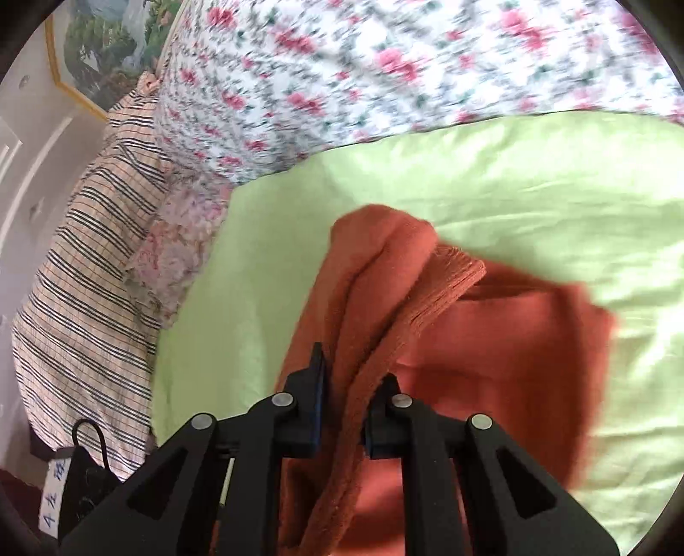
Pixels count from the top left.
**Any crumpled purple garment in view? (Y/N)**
N

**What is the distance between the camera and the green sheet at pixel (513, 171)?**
7.7 inches

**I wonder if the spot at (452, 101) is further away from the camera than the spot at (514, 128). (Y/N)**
Y

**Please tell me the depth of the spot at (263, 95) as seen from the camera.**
12.0 inches

